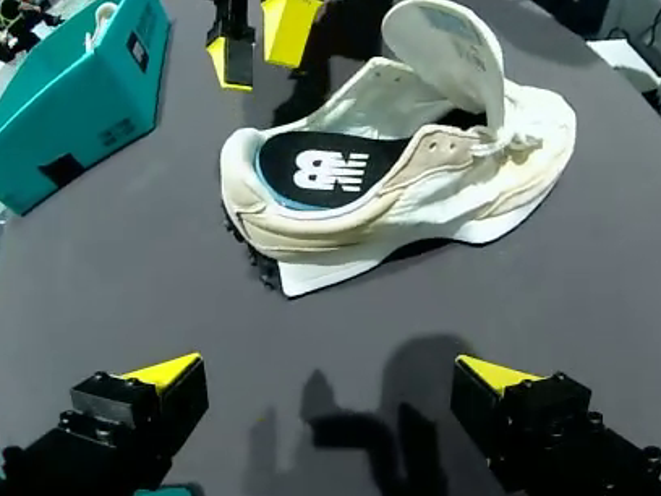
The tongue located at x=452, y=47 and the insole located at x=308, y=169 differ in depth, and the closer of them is the tongue.
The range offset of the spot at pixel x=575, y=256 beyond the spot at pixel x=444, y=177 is forty millimetres.
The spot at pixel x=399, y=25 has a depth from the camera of one hundred forty-nine millimetres.
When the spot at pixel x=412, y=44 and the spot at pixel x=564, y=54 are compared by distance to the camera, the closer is the spot at pixel x=412, y=44.
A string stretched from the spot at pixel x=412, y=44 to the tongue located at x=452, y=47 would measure twenty-three millimetres.
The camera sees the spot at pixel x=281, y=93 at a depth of three hundred fifty-seven millimetres.
